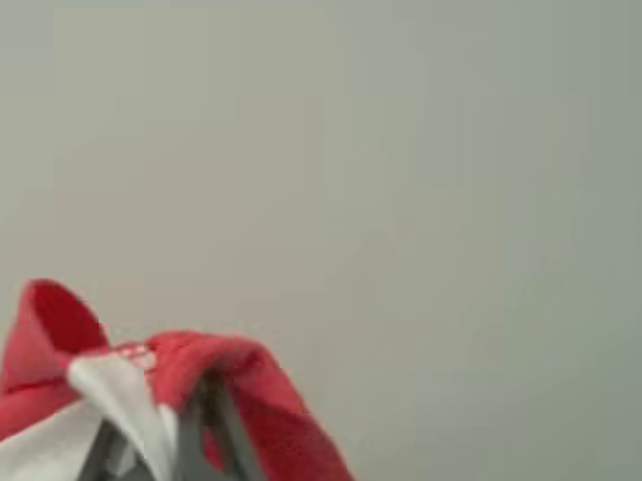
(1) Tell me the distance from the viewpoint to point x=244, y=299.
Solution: 18.9 inches
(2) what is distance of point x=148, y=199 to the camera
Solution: 18.3 inches
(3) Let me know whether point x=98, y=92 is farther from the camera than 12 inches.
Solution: Yep
